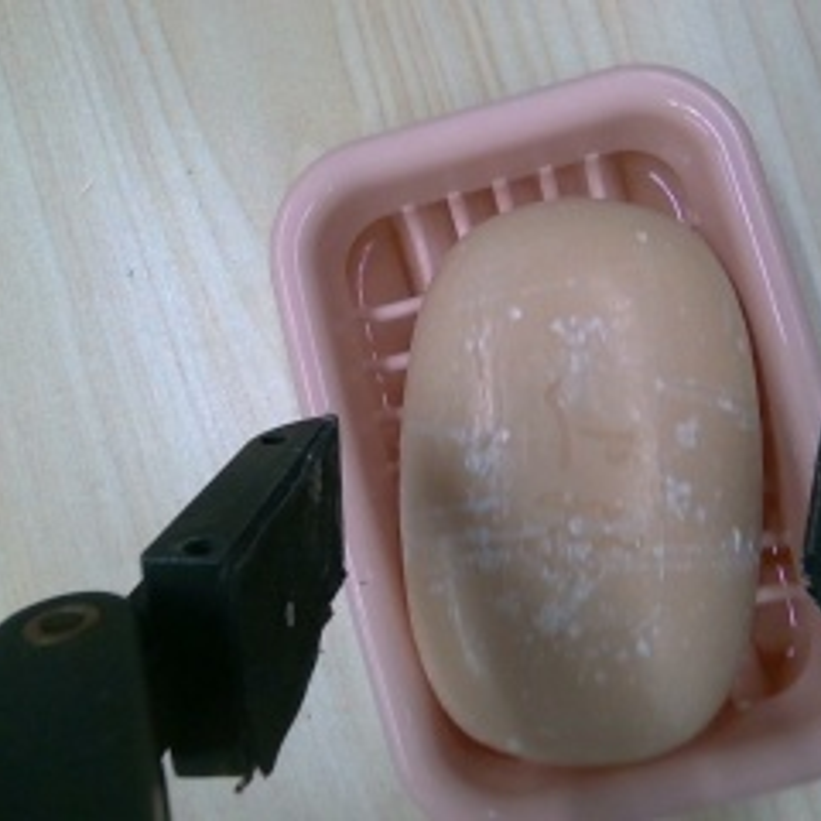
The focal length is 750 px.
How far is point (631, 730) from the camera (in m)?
0.115
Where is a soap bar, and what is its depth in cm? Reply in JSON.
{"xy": [579, 415], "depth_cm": 11.3}
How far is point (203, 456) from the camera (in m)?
0.161
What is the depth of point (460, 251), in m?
0.123
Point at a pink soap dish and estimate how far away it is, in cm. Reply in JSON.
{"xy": [631, 135], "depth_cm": 12.9}
